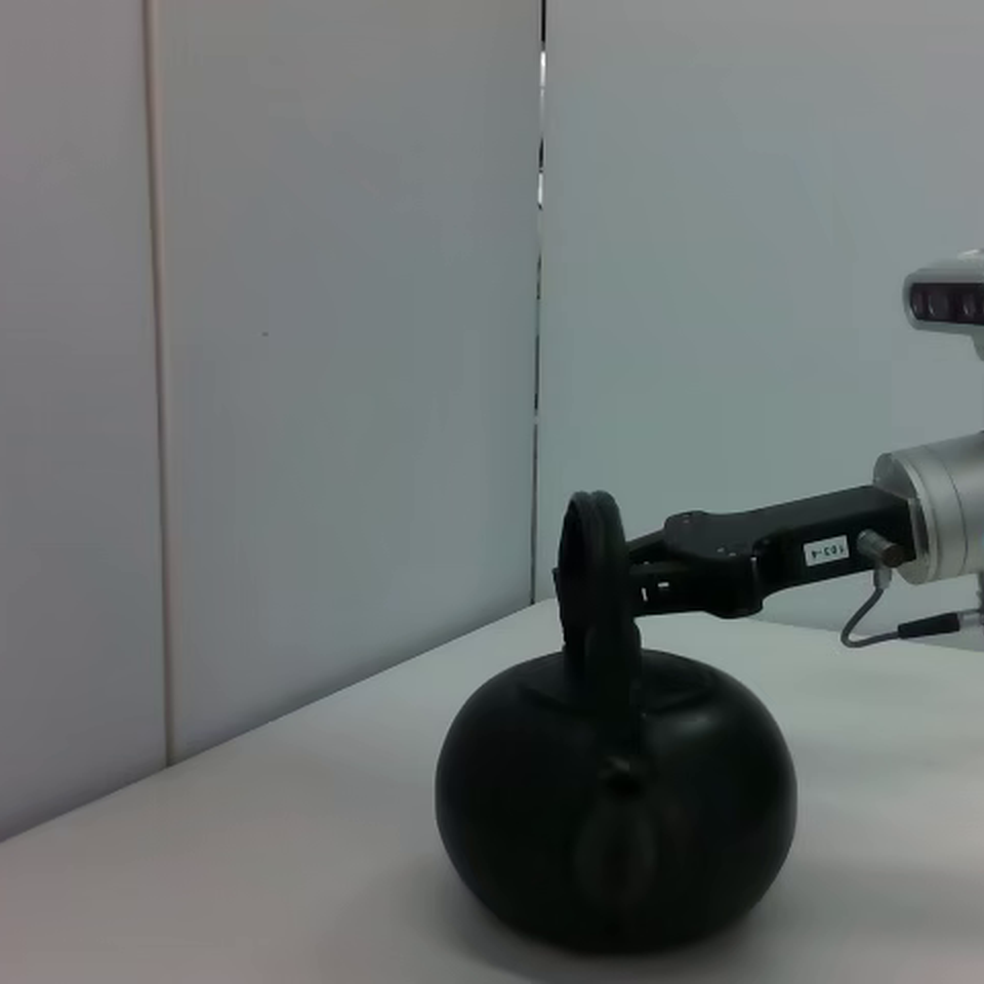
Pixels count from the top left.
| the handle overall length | 7.5 centimeters |
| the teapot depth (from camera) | 41.0 centimeters |
